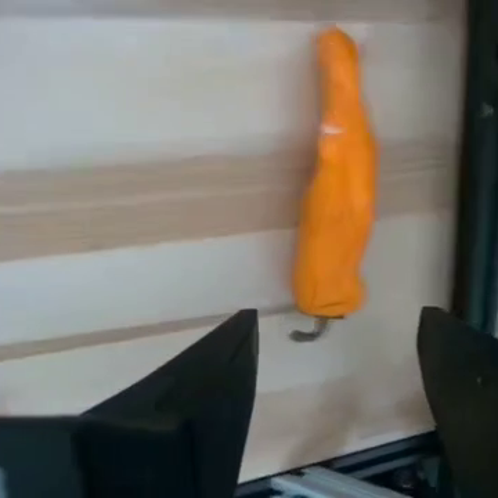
Q1. What's the forward offset of the orange pepper from the fingertips along the tool axis?
1) 6.2 centimetres 2) 4.0 centimetres 3) 2.6 centimetres 4) 9.5 centimetres
A1. 4

Q2. Report the orange pepper's offset above or below the gripper's aim line in the tool frame.
A2. 1.0 centimetres up

